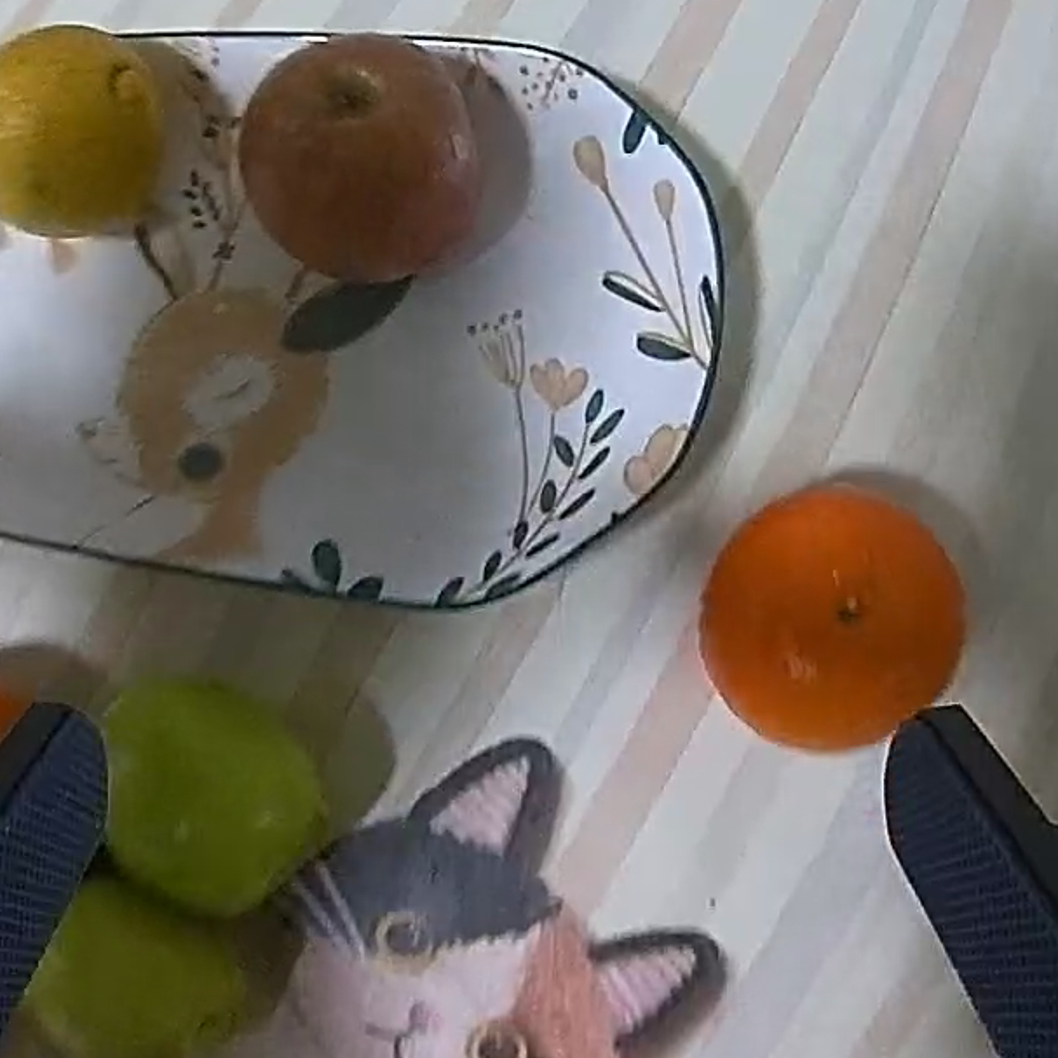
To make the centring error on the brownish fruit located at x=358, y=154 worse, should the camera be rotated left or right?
right
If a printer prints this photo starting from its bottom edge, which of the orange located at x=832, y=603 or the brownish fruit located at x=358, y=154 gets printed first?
the orange
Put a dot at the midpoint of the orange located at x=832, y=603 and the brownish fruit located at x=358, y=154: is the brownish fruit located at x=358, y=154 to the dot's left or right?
left
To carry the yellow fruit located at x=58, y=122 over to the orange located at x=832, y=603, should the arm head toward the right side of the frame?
yes
